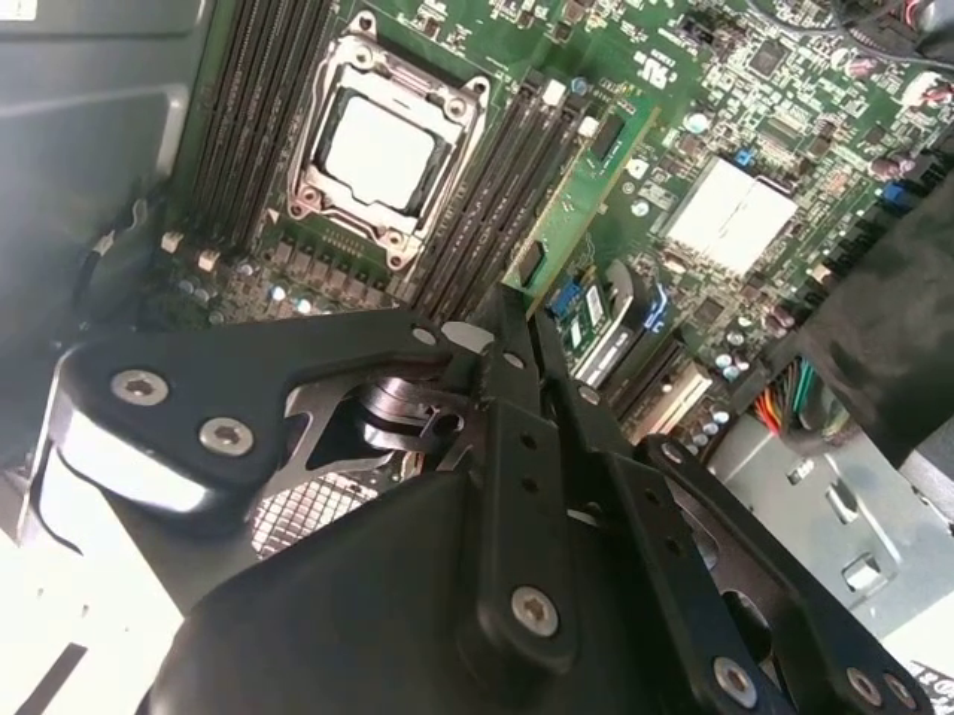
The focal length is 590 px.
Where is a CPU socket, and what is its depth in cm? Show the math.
Pixel: (389, 142)
Edge pixels: (338, 222), (418, 68)
Size in pixels = sqrt((418 - 338)**2 + (222 - 68)**2) = 174 px
Actual size ~ 8.2 cm
Distance = focal length * actual size / size in pixels = 590 * 8.2 / 174 = 27.8 cm
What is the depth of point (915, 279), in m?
0.23
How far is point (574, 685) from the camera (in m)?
0.07
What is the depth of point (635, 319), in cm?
23.8
